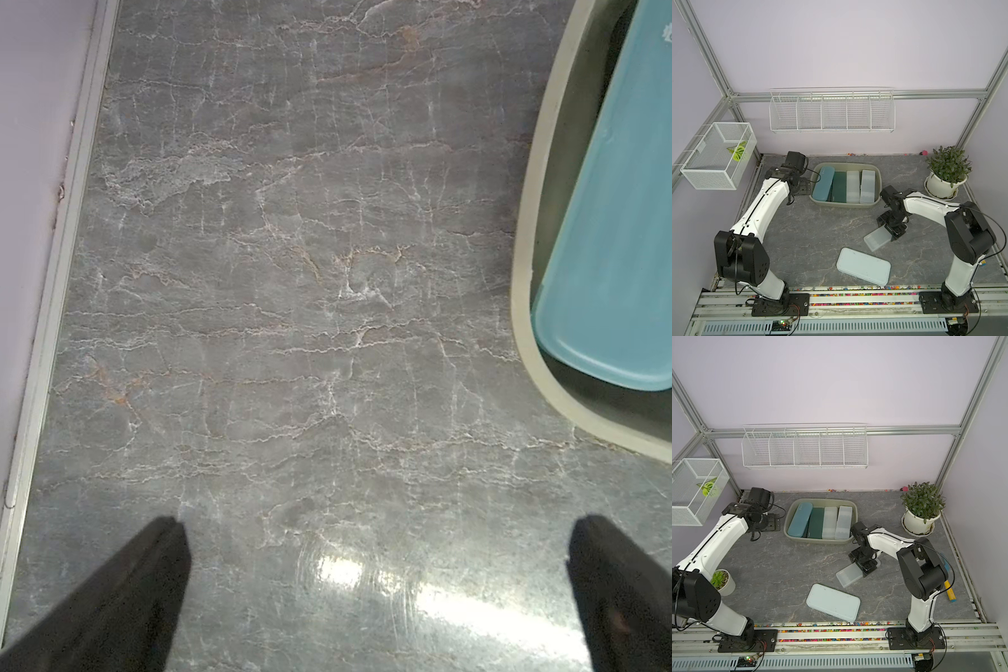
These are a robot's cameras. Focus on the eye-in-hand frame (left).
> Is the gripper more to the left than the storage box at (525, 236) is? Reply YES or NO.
YES
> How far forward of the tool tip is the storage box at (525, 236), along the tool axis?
13.3 centimeters
